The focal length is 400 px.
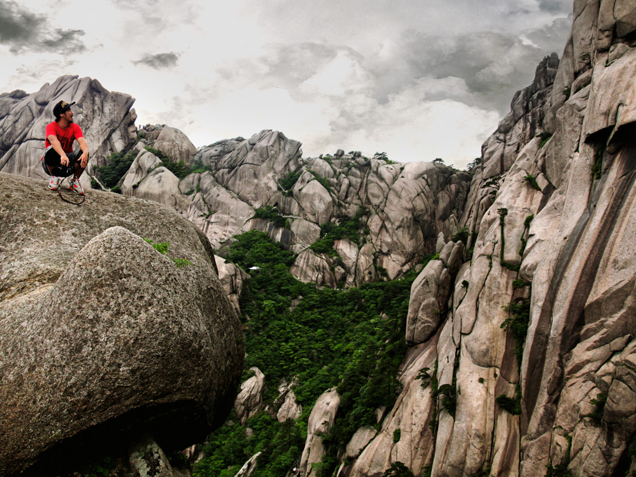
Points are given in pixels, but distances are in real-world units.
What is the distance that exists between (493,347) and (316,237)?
38257 mm

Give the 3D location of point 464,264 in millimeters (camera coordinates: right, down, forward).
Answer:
(10443, 1855, 29025)

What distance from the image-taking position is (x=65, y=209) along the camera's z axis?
6627mm

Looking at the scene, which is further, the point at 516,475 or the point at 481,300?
the point at 481,300

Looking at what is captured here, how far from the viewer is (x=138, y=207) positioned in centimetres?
759

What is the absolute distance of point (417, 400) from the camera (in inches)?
978

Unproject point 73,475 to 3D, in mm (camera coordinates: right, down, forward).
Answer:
(-2785, 2698, 4482)

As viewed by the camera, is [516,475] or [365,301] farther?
[365,301]

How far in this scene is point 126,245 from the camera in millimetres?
4750

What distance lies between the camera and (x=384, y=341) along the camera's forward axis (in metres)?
34.1

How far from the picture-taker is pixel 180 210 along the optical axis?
209 feet

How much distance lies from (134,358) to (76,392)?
63cm

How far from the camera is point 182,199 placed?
208 feet

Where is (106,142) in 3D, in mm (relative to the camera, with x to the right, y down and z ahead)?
(-36072, -16352, 67399)

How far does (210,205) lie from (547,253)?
5166 centimetres

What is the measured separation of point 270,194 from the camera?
6393 cm

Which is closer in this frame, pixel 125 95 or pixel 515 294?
pixel 515 294

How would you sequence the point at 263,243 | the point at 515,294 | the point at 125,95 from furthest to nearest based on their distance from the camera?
1. the point at 125,95
2. the point at 263,243
3. the point at 515,294

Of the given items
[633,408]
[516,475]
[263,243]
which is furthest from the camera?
[263,243]

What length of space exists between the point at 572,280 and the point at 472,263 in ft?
27.8

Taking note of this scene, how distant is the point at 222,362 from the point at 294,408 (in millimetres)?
33404

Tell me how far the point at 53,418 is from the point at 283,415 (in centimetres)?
3493

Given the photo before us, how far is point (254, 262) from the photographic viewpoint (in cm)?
5374
